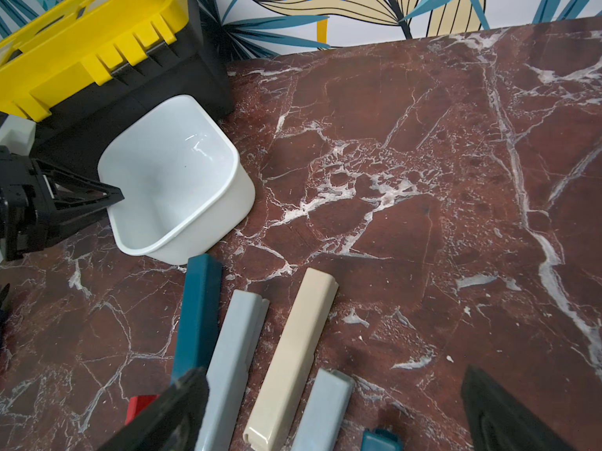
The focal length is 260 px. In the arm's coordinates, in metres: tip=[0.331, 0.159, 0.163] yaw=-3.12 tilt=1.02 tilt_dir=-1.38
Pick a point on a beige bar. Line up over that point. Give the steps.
Beige bar: at (269, 423)
Where the gripper would land: (382, 393)
Error right in the image ≈ -0.086 m
Error up in the image ≈ -0.020 m
Image right, in the arm's axes = (cos(yaw), sin(yaw)) = (cos(-3.12), sin(-3.12)) = (-1.000, -0.022)
Image up, in the arm's axes = (-sin(yaw), cos(yaw)) = (0.022, -1.000)
Move = error right * image right + error up * image up = -0.086 * (-1.000, -0.022) + (-0.020) * (0.022, -1.000) = (0.086, 0.022) m
Goal = tip + move = (0.331, 0.159) + (0.086, 0.022) = (0.417, 0.181) m
Length of the move = sqrt(0.086^2 + 0.022^2) = 0.089 m
Already lined up (within 0.02 m)? 0.089 >= 0.02, so no
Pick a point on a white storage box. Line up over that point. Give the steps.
White storage box: at (172, 165)
Where the gripper would land: (382, 393)
Error right in the image ≈ -0.298 m
Error up in the image ≈ 0.289 m
Image right, in the arm's axes = (cos(yaw), sin(yaw)) = (cos(-3.12), sin(-3.12)) = (-1.000, -0.022)
Image up, in the arm's axes = (-sin(yaw), cos(yaw)) = (0.022, -1.000)
Move = error right * image right + error up * image up = -0.298 * (-1.000, -0.022) + 0.289 * (0.022, -1.000) = (0.304, -0.282) m
Goal = tip + move = (0.331, 0.159) + (0.304, -0.282) = (0.635, -0.123) m
Length of the move = sqrt(0.304^2 + (-0.282)^2) = 0.415 m
Already lined up (within 0.02 m)? 0.415 >= 0.02, so no
